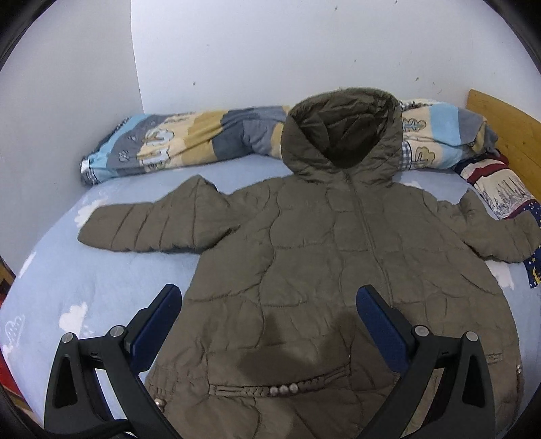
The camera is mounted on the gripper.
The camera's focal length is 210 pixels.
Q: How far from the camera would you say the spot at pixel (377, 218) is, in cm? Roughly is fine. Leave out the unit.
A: 34
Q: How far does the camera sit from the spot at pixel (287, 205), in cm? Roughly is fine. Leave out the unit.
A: 37
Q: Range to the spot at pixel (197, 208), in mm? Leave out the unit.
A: 334
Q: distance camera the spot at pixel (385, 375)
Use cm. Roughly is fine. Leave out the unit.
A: 14
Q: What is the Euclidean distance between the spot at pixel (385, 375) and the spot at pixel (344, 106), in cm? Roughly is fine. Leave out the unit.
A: 43
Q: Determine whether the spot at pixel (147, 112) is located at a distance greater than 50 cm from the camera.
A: yep
